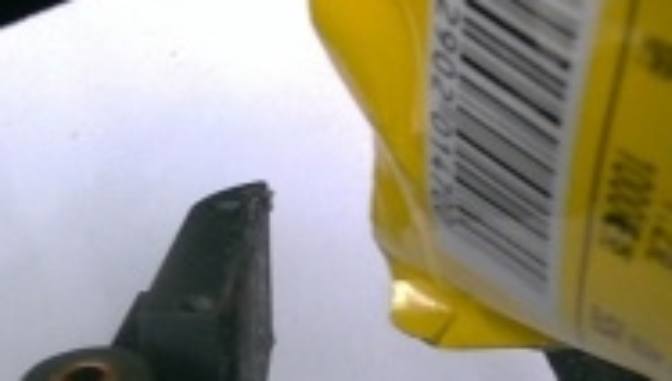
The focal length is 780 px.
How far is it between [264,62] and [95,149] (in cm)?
7.2

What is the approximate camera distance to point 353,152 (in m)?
0.268

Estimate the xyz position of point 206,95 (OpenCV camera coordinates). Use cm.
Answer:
(-5.0, -3.6, 30.1)

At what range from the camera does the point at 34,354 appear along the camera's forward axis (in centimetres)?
23.1

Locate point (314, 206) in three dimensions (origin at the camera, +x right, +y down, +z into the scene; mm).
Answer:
(-7, 5, 254)

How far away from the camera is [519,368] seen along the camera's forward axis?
0.204 m

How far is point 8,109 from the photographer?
312 mm

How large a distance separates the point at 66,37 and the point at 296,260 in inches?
6.68

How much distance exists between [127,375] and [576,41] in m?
0.049

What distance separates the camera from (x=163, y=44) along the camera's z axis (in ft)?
1.073

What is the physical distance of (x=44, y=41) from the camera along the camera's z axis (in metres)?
0.341

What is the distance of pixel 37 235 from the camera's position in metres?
0.264

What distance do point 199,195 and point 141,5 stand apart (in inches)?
4.95

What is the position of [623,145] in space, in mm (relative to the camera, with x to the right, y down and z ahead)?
(18, -3, 49)

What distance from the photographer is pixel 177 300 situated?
7.9 centimetres

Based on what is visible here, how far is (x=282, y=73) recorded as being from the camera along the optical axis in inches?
11.90

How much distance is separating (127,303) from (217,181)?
53 mm
